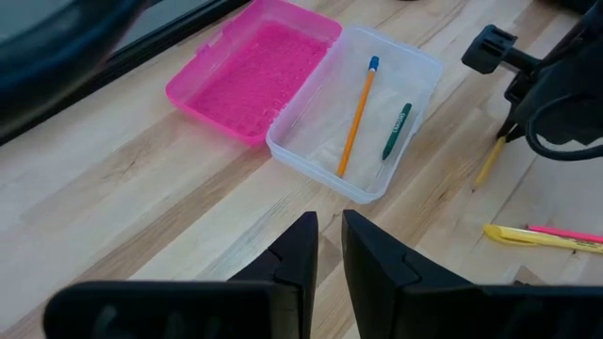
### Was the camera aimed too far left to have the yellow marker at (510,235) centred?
yes

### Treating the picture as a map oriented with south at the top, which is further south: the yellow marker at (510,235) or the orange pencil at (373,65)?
the orange pencil

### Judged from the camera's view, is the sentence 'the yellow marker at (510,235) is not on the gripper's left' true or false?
true

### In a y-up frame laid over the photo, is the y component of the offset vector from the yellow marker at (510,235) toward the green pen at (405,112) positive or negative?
positive

